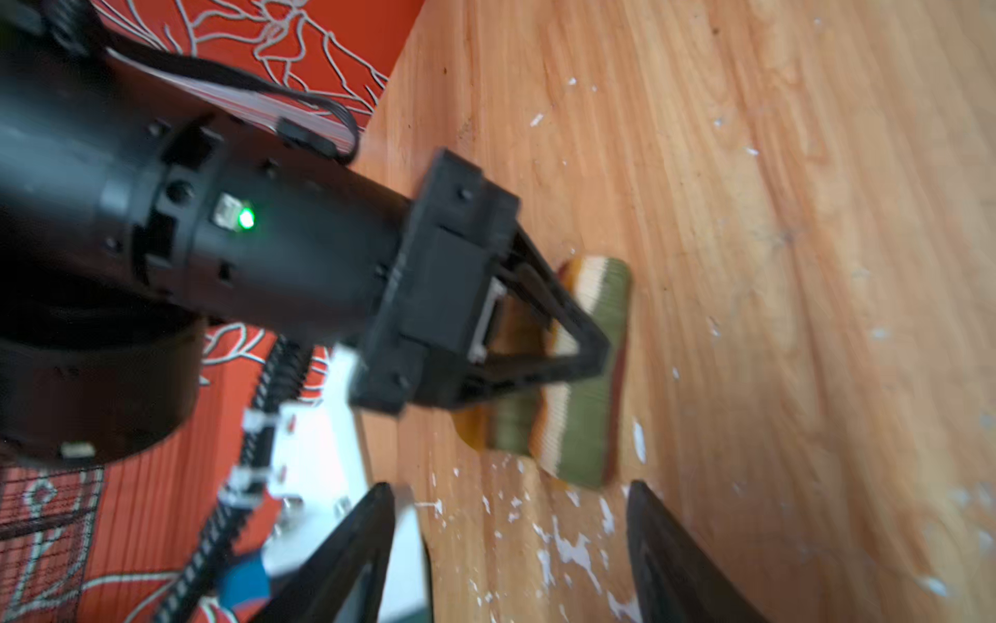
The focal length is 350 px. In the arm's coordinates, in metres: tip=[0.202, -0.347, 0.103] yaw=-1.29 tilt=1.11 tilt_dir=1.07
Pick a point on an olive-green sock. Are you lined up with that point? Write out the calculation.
Olive-green sock: at (588, 421)
Going straight down, the gripper lands at: (674, 460)
Error right in the image: about -0.028 m
Error up in the image: about 0.013 m
Image right, in the arm's axes = (cos(yaw), sin(yaw)) = (cos(-1.29), sin(-1.29)) = (0.277, -0.961)
Image up, in the arm's axes = (-sin(yaw), cos(yaw)) = (0.961, 0.277)
Move = error right * image right + error up * image up = -0.028 * (0.277, -0.961) + 0.013 * (0.961, 0.277) = (0.005, 0.031) m
New position = tip + move = (0.202, -0.347) + (0.005, 0.031) = (0.207, -0.316) m
Distance to move = sqrt(0.005^2 + 0.031^2) = 0.031 m
Lined up (within 0.02 m)? 0.031 >= 0.02, so no
